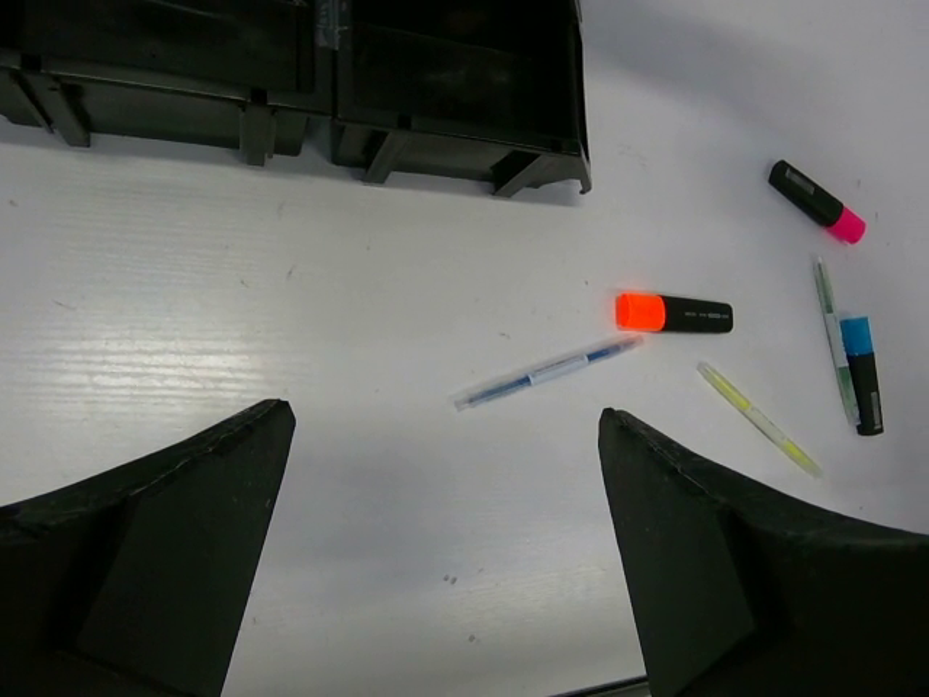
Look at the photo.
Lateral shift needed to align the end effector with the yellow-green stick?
right: 24.2 cm
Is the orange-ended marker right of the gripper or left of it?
right
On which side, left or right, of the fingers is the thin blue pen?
right
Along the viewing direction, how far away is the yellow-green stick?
46.1 cm
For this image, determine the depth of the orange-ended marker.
42.0 cm
